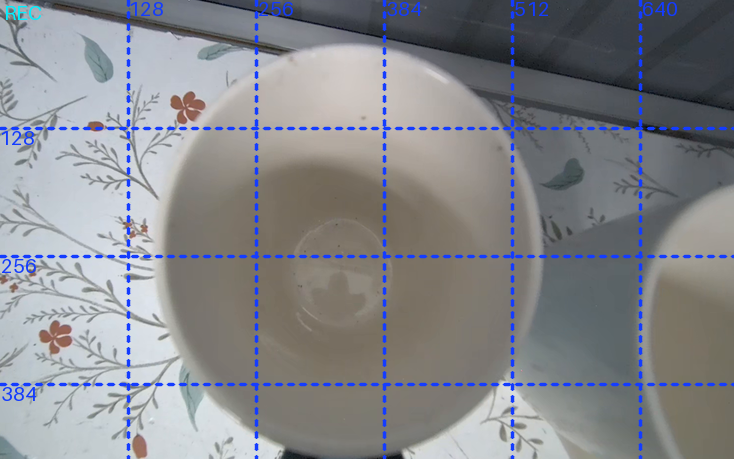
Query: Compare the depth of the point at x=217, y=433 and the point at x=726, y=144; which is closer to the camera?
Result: the point at x=217, y=433
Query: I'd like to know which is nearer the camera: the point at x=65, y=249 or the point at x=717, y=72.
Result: the point at x=65, y=249
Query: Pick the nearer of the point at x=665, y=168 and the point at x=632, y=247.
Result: the point at x=632, y=247
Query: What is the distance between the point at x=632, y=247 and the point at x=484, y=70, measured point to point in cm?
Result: 14.4 centimeters
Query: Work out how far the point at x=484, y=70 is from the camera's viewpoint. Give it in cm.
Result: 20.2 centimeters
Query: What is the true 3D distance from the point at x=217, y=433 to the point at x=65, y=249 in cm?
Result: 11.2 centimeters
